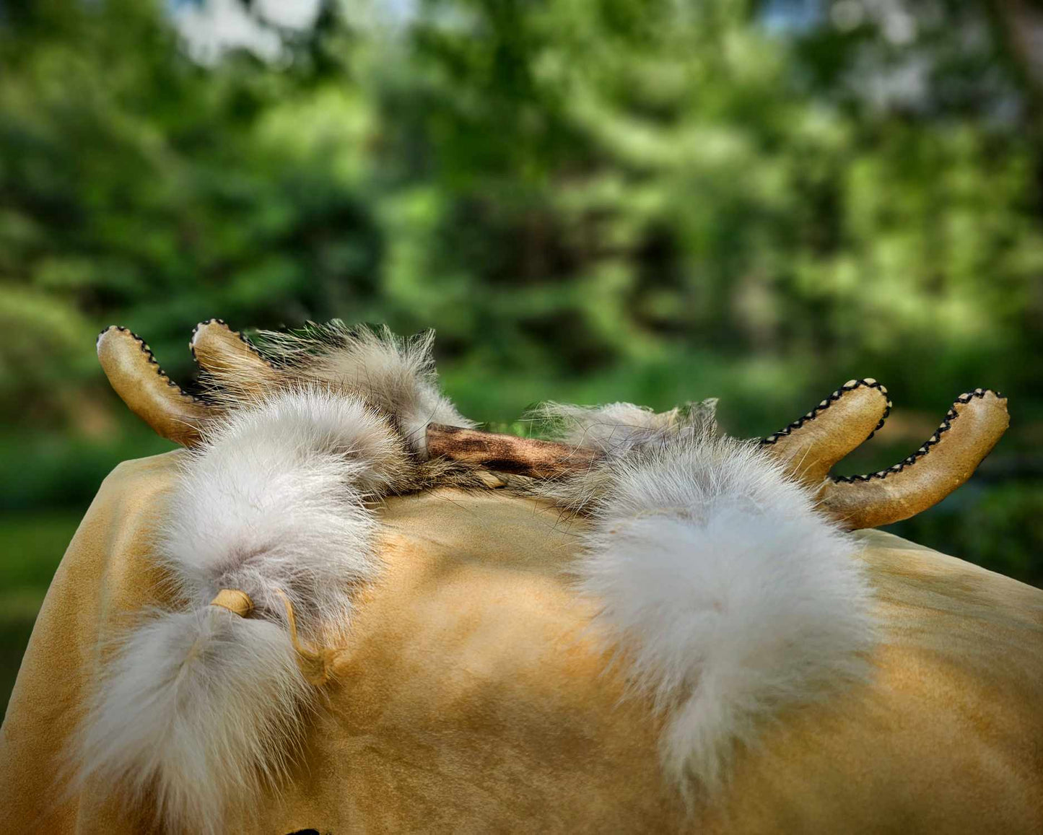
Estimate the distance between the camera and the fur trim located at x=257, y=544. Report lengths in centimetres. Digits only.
65.9
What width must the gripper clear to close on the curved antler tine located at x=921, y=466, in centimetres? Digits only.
3.0
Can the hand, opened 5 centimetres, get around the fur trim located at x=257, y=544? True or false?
False.
